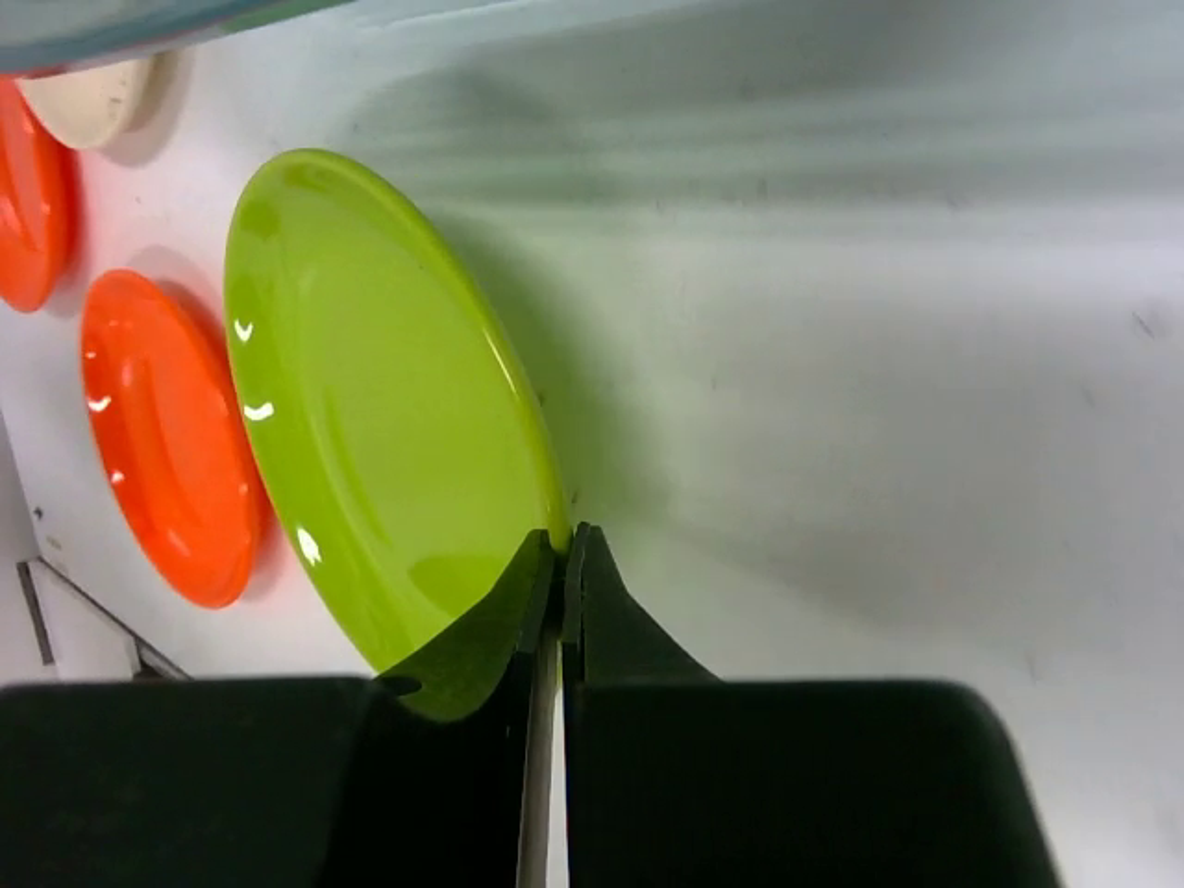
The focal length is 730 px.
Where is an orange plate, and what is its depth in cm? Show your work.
Position in the image: (161, 406)
Opposite edges: (123, 270), (219, 606)
Apparent size = sqrt((219 - 123)**2 + (606 - 270)**2) = 349 px
Actual size ~ 15.1 cm
Distance from the camera = focal length * actual size / apparent size = 730 * 15.1 / 349 = 31.6 cm
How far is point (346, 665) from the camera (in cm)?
30.0
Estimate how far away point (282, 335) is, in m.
0.220
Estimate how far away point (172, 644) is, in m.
0.431
